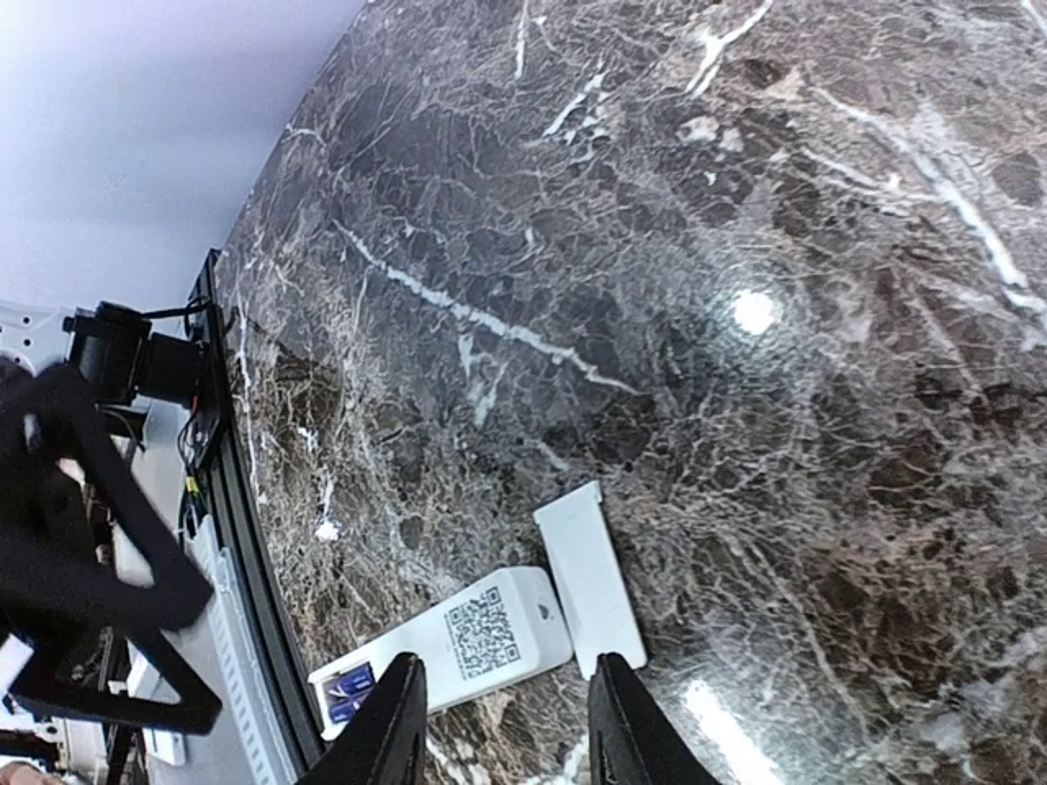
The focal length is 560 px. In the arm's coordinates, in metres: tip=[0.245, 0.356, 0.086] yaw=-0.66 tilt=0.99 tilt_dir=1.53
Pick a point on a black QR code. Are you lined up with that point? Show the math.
Black QR code: at (478, 622)
Going straight down, the gripper lands at: (684, 630)
Error right in the picture: about -0.064 m
Error up in the picture: about 0.001 m
Picture right, in the arm's axes = (cos(yaw), sin(yaw)) = (cos(-0.66), sin(-0.66)) = (0.790, -0.613)
Picture up, in the arm's axes = (-sin(yaw), cos(yaw)) = (0.613, 0.790)
Move = error right * picture right + error up * picture up = -0.064 * (0.790, -0.613) + 0.001 * (0.613, 0.790) = (-0.050, 0.040) m
New position = tip + move = (0.245, 0.356) + (-0.050, 0.040) = (0.195, 0.396) m
Length of the move = sqrt((-0.050)^2 + 0.040^2) = 0.064 m
Lined up (within 0.02 m)? 0.064 >= 0.02, so no
